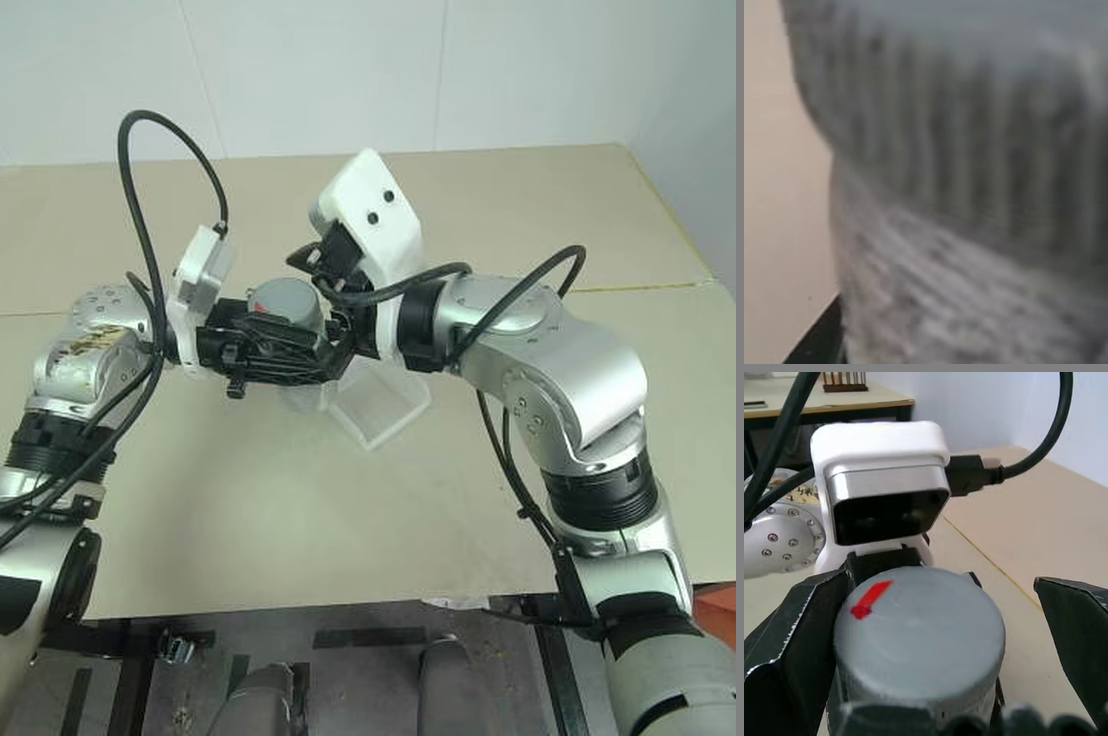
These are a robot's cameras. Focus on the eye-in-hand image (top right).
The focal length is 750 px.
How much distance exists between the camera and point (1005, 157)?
0.163 ft

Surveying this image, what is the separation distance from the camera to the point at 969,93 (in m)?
0.05

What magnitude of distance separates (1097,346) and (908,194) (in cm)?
1.8

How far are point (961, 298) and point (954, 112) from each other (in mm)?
16

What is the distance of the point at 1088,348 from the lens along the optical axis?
5.4 cm

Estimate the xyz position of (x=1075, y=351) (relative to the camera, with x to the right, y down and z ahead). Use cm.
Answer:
(1.1, 1.3, 5.4)

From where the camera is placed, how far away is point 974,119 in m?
0.05

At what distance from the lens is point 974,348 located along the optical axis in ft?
0.19

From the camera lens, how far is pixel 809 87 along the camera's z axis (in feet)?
0.20

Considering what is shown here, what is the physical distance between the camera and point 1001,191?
2.02 inches

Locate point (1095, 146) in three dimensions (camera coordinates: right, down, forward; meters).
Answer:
(0.011, -0.002, 0.046)

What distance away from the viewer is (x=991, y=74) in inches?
1.86

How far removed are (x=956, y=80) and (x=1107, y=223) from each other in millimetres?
14

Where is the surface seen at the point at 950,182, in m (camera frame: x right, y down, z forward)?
(0.002, 0.000, 0.053)

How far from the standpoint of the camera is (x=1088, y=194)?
48 mm

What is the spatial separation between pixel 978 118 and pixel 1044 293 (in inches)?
0.57
